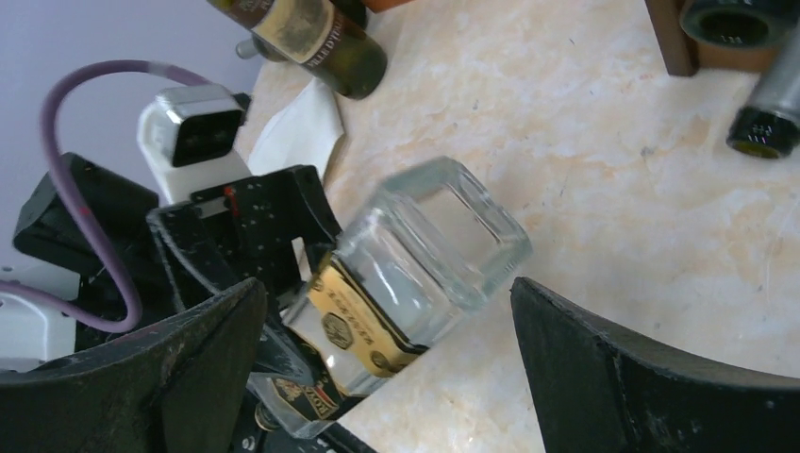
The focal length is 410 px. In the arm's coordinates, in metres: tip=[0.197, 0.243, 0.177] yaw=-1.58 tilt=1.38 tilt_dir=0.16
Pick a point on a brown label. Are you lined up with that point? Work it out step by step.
Brown label: pixel (359, 327)
Going straight down, the gripper lands at: (416, 294)
Gap right in the image ≈ -0.034 m
Gap up in the image ≈ -0.007 m
Image right, in the arm's axes = (cos(yaw), sin(yaw)) = (cos(-1.58), sin(-1.58)) = (-0.009, -1.000)
Image up, in the arm's axes = (-sin(yaw), cos(yaw)) = (1.000, -0.009)
Move = gap right · image right + gap up · image up = -0.034 · (-0.009, -1.000) + (-0.007) · (1.000, -0.009) = (-0.007, 0.034) m
Goal = tip + move = (0.197, 0.243) + (-0.007, 0.034) = (0.190, 0.277) m
Distance to move = √((-0.007)² + 0.034²) = 0.035 m
Lined up (within 0.02 m)? 0.035 ≥ 0.02, so no
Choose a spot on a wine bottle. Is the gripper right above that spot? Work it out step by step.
Wine bottle: pixel (742, 24)
Going straight down, the gripper lands at: (416, 294)
Gap right in the image ≈ 0.120 m
Gap up in the image ≈ 0.064 m
Image right, in the arm's axes = (cos(yaw), sin(yaw)) = (cos(-1.58), sin(-1.58)) = (-0.009, -1.000)
Image up, in the arm's axes = (-sin(yaw), cos(yaw)) = (1.000, -0.009)
Move = gap right · image right + gap up · image up = 0.120 · (-0.009, -1.000) + 0.064 · (1.000, -0.009) = (0.063, -0.121) m
Goal = tip + move = (0.197, 0.243) + (0.063, -0.121) = (0.260, 0.122) m
Distance to move = √(0.063² + (-0.121)²) = 0.136 m
Lined up (within 0.02 m)? 0.136 ≥ 0.02, so no
